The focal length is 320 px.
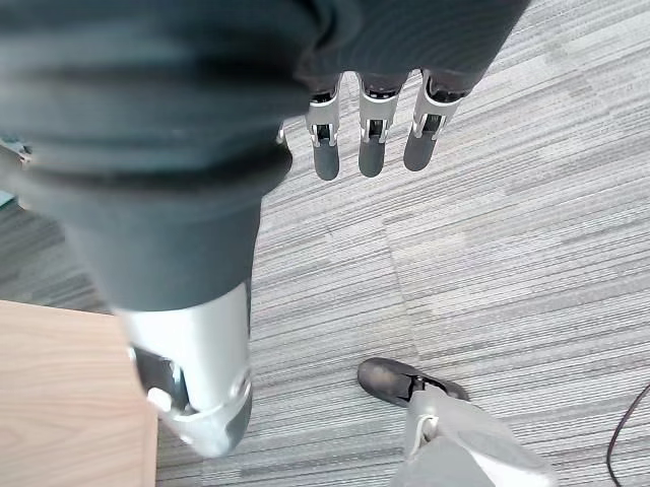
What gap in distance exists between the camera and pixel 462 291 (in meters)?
0.54

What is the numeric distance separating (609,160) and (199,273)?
2.341 feet

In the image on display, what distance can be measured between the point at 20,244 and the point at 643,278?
157.5cm

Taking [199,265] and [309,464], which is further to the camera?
[309,464]

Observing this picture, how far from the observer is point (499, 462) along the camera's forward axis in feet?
0.52

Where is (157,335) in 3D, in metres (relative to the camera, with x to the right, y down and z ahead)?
(-0.031, 0.016, 0.066)

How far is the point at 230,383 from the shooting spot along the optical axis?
0.08m

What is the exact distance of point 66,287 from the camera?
0.87m

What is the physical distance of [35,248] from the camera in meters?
1.02

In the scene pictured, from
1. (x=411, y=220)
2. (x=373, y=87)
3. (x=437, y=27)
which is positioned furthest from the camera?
(x=411, y=220)

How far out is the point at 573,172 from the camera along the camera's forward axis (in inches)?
21.20

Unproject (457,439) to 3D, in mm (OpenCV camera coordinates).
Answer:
(85, 104, 185)

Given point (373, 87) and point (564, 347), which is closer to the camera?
point (373, 87)

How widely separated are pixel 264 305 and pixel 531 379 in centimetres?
45.9

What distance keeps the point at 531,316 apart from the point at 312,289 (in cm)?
36.2

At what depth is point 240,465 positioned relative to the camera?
1.872 feet

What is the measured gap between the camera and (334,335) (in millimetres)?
579

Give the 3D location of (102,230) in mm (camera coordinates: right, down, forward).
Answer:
(-34, -5, 53)

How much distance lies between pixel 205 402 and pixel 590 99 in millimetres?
776

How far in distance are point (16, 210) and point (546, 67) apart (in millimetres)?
1609

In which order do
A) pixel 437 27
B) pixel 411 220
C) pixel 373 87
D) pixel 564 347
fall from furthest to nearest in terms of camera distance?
pixel 411 220 → pixel 564 347 → pixel 373 87 → pixel 437 27

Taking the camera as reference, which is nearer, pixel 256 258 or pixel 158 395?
pixel 158 395

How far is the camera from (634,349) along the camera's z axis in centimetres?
45.2
